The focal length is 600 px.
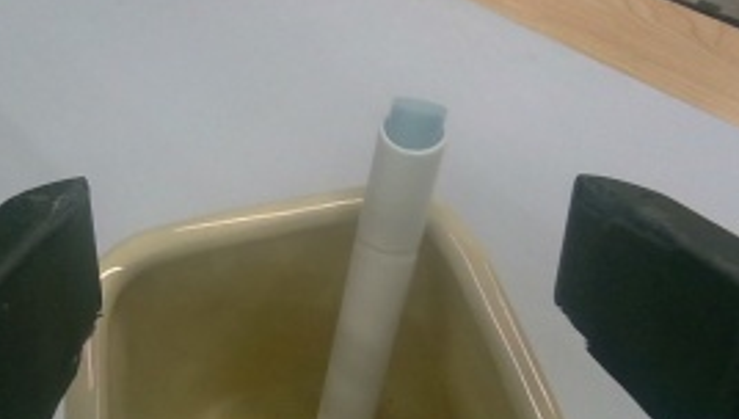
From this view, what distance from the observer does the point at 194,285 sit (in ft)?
0.43

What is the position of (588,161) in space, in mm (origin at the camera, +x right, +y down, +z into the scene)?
(96, -21, 281)

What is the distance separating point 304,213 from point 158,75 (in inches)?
8.39

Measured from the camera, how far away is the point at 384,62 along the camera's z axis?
31.5 centimetres

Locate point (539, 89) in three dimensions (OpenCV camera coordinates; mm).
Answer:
(81, -59, 307)

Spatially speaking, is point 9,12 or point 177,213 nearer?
point 177,213

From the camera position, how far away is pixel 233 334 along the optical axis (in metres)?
0.15

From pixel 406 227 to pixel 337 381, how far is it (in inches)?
1.74

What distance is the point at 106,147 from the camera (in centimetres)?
27.3

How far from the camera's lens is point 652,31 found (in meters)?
0.37

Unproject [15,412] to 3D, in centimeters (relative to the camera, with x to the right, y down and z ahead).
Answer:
(-4.2, 2.4, 6.5)

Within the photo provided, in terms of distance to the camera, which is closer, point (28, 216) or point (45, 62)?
point (28, 216)

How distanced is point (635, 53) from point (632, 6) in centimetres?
4.4

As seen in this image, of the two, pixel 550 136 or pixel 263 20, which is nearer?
pixel 550 136

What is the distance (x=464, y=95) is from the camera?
0.992 ft

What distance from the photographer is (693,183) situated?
10.89 inches

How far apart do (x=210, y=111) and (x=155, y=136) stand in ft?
0.10

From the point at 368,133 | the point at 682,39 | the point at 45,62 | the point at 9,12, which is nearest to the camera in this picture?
the point at 368,133

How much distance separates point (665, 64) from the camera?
1.159ft

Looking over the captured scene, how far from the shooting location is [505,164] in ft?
0.91

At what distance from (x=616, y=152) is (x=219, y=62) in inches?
7.77

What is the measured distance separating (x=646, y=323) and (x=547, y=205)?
7.26 inches

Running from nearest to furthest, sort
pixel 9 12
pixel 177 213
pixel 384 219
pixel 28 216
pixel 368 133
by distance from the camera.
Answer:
pixel 28 216
pixel 384 219
pixel 177 213
pixel 368 133
pixel 9 12
